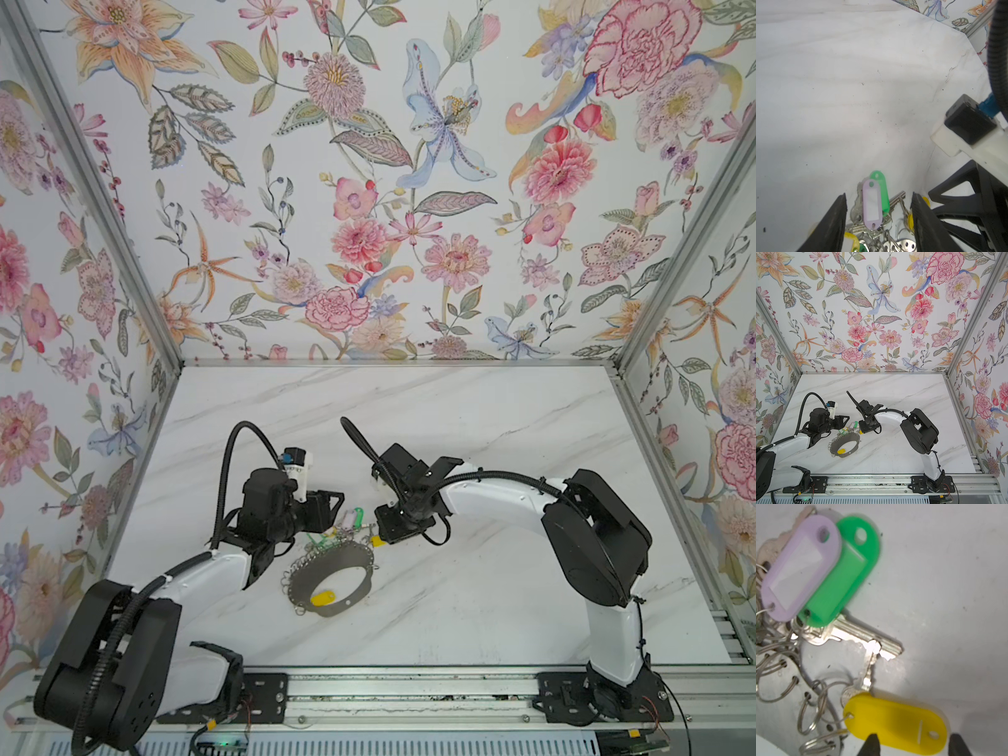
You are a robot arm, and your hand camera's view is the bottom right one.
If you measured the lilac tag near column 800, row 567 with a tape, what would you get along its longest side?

5.0 centimetres

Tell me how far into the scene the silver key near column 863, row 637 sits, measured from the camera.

10.2 centimetres

